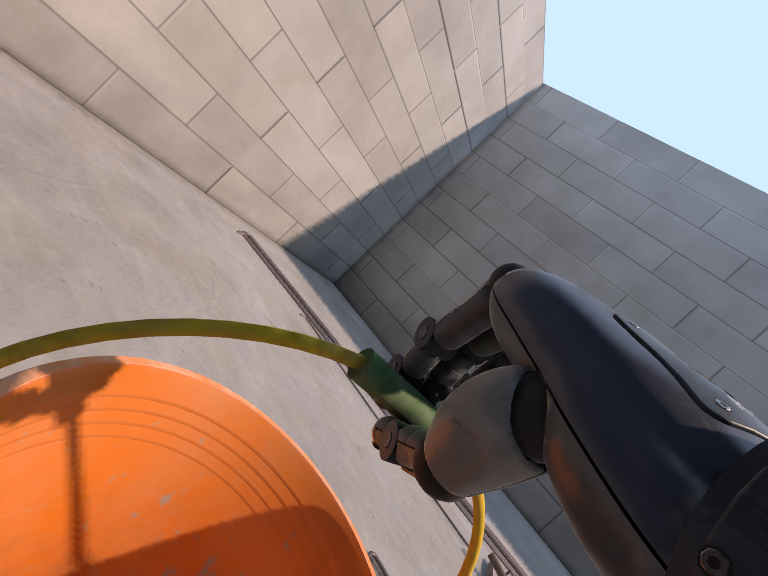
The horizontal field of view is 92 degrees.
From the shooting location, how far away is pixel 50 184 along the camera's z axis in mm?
817

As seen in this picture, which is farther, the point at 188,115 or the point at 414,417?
the point at 188,115

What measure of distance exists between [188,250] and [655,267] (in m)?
2.597

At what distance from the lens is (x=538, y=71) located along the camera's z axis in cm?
292.0

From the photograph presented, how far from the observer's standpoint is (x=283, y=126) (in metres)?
1.931

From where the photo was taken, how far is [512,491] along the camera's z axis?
221.9 cm

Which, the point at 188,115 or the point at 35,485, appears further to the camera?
the point at 188,115

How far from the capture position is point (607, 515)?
0.214ft

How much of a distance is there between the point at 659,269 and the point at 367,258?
6.638 ft

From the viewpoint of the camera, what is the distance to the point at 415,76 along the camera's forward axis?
7.316ft

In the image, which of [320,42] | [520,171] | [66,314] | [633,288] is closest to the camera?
[66,314]

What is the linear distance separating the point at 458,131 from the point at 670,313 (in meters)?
1.862

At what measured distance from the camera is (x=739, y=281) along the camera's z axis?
2159 mm

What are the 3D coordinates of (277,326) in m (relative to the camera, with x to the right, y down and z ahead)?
(-0.368, 0.133, 1.283)

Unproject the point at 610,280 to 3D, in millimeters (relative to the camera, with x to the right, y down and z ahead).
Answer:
(1464, -48, 2402)

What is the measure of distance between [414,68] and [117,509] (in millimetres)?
2427

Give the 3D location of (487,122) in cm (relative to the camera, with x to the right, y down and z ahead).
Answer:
(82.4, -131.8, 296.0)

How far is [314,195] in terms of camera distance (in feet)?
7.784

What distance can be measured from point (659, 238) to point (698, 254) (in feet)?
0.730

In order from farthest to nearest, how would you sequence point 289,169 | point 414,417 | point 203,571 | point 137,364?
point 289,169
point 203,571
point 137,364
point 414,417

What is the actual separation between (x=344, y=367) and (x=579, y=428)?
1.521m

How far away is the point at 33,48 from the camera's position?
121.8 centimetres
